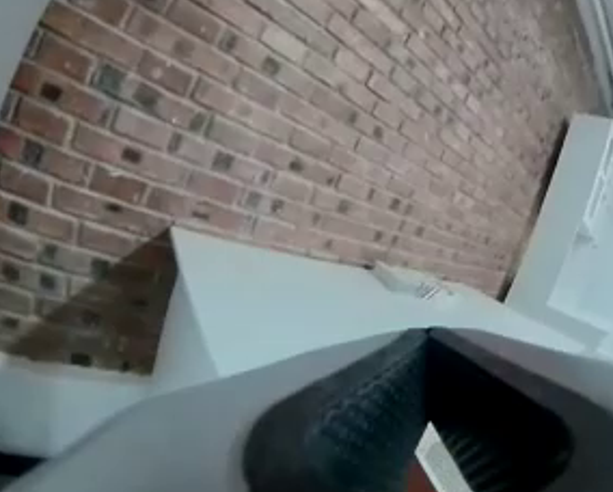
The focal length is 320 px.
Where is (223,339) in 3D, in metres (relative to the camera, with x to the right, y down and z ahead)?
(-0.110, 0.122, 0.446)

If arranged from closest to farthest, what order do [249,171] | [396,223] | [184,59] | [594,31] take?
[184,59] < [249,171] < [396,223] < [594,31]

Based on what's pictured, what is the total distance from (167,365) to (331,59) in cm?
75.9

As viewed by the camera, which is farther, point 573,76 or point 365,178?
point 573,76

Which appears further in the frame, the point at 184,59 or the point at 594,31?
the point at 594,31

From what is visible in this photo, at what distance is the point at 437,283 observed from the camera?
0.969 metres

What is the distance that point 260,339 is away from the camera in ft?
1.573

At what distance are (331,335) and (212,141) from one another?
0.462 meters

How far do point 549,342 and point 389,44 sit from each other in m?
1.065

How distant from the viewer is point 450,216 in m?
1.195

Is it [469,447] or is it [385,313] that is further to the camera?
[385,313]

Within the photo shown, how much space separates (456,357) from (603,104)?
3093 mm

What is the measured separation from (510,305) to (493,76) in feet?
4.166

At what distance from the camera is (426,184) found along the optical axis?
41.52 inches

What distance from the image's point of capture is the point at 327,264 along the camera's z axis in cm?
94.9

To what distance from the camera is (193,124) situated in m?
0.665

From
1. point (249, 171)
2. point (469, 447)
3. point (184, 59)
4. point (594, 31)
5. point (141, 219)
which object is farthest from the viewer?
point (594, 31)

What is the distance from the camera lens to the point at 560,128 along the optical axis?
57.08 inches

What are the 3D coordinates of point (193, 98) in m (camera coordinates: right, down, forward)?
(-0.245, -0.288, 0.641)

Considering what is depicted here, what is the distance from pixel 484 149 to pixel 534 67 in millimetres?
545

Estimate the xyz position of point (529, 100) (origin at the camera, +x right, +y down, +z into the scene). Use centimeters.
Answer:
(103.9, -68.1, 118.8)

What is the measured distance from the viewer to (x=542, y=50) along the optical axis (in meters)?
1.095

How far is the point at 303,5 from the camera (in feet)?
2.088
